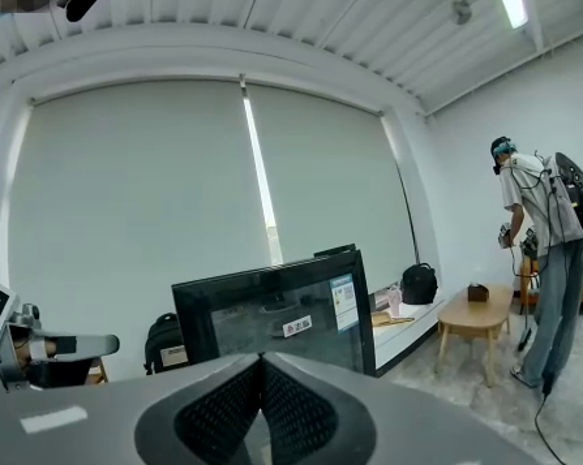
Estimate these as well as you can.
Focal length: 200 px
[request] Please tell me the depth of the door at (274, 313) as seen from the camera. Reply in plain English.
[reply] Around 295 millimeters.
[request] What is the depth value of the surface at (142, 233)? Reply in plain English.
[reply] The camera is 914 millimeters from the surface at (142, 233).
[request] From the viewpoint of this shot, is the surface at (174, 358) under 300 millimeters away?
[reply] no
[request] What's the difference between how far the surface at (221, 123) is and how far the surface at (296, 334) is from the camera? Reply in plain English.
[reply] It's 953 millimeters farther away.
